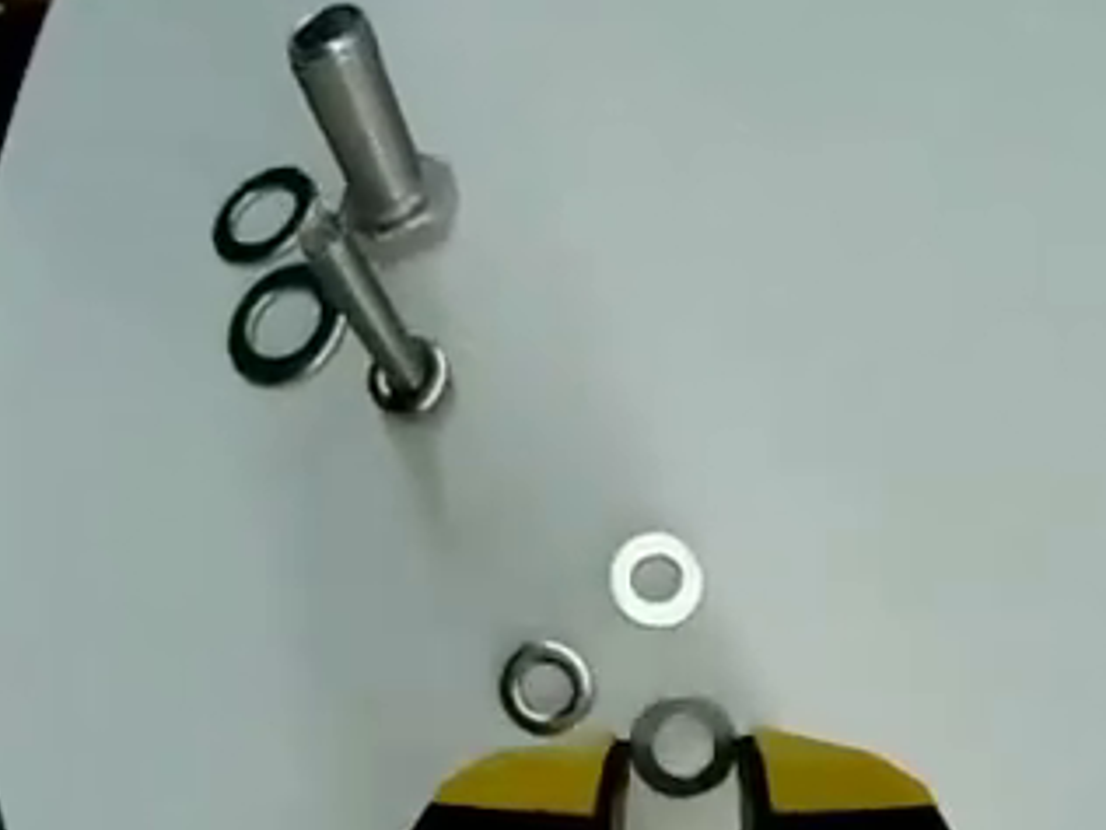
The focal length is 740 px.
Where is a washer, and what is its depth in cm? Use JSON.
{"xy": [652, 548], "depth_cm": 15.2}
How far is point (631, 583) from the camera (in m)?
0.150
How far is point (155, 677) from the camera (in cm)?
13.9
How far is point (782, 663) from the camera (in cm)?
14.2
